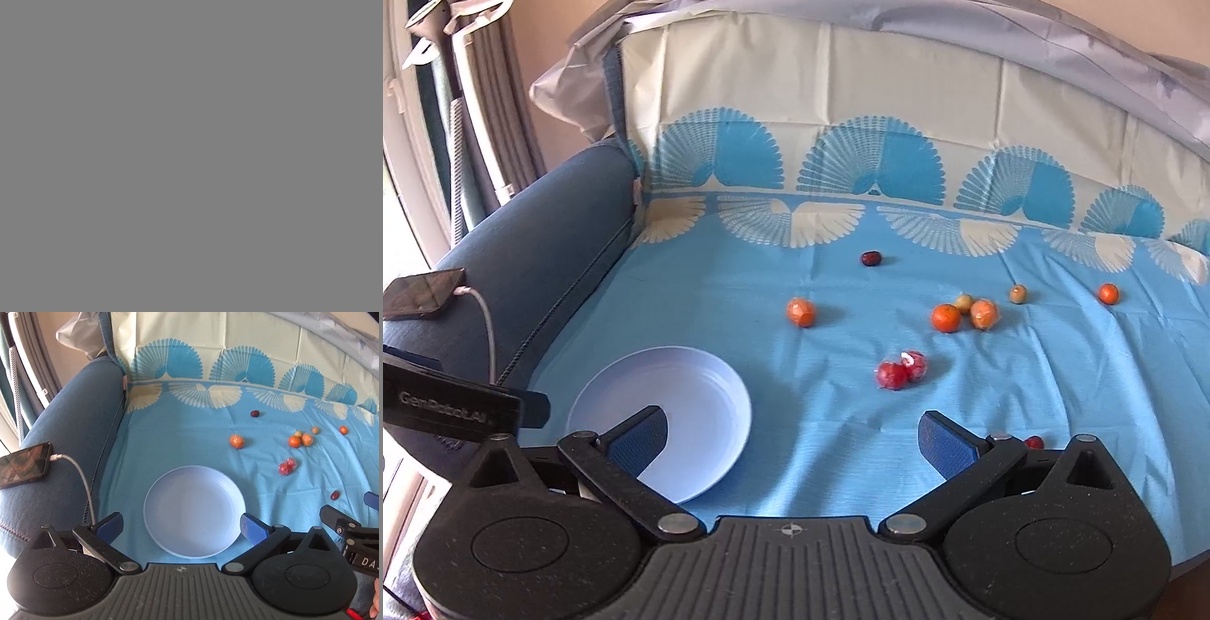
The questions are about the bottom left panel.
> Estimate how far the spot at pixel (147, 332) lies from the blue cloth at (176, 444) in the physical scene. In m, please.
0.418 m
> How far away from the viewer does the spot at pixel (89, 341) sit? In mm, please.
479 mm
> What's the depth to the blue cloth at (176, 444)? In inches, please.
18.3 in
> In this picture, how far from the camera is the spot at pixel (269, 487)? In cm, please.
38.2 cm
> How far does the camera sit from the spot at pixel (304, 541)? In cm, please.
7.1 cm
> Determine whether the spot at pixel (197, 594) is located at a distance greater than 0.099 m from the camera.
no
